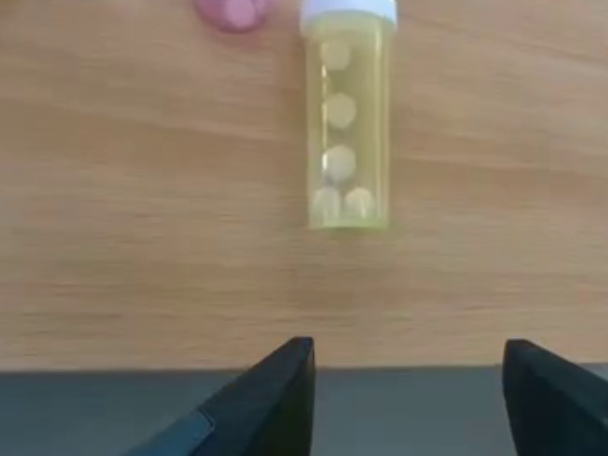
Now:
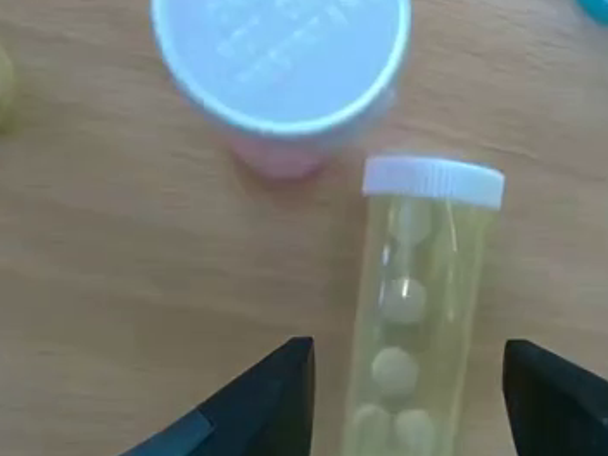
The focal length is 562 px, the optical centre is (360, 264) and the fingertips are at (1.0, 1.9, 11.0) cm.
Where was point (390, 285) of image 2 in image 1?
[329, 99]
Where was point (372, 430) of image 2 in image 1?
[329, 204]
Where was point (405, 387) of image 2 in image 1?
[348, 172]
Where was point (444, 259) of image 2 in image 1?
[365, 76]
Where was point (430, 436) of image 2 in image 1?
[371, 203]
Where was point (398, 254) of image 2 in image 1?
[331, 76]
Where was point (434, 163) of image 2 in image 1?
out of view
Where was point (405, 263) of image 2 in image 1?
[337, 83]
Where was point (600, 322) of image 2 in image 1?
[474, 130]
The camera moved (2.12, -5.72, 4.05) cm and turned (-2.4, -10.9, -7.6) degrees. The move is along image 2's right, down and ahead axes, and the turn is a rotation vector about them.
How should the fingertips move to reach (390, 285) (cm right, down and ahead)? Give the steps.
Same point in image 1: (329, 99)
Lens distortion: small
Without the rotation = (329, 99) rotated by (2.4, 10.9, 7.6) degrees = (461, 76)
Parallax in y = 76 - 285 = -209 px
Pixels from centre = 76 - 264 = -188 px
Depth = (focal length * move down - pixels from centre * move ahead) / parallax = (562 * (-5.72) - (-188) * 4.05) / (-209) = (-3214.64 - (-761.4)) / (-209) = -2453.24 / (-209) = 11.7 cm
Right of the camera = (x - centre x) * depth / focal length = (390 - 360) * 11.7 / 562 = 0.6 cm
Down from the camera = (y - centre y) * depth / focal length = (285 - 264) * 11.7 / 562 = 0.4 cm
Offset = (right, down, depth) - fingertips = (0.6, 0.4, 11.7) - (1.0, 1.9, 11.0) = (-0.4, -1.5, 0.7) cm
Would closing now pinch that exact spot? maybe
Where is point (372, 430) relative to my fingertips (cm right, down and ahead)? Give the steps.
Same point in image 1: (329, 204)
Lens distortion: small
Without the rotation = (329, 204) rotated by (2.4, 10.9, 7.6) degrees = (446, 183)
Parallax in y = 183 - 430 = -247 px
Pixels from centre = 183 - 264 = -81 px
Depth = (focal length * move down - pixels from centre * move ahead) / parallax = (562 * (-5.72) - (-81) * 4.05) / (-247) = (-3214.64 - (-328.05)) / (-247) = -2886.59 / (-247) = 11.7 cm
Right of the camera = (x - centre x) * depth / focal length = (372 - 360) * 11.7 / 562 = 0.2 cm
Down from the camera = (y - centre y) * depth / focal length = (430 - 264) * 11.7 / 562 = 3.5 cm
Offset = (right, down, depth) - fingertips = (0.2, 3.5, 11.7) - (1.0, 1.9, 11.0) = (-0.8, 1.6, 0.7) cm
Would closing now pinch that exact spot? maybe
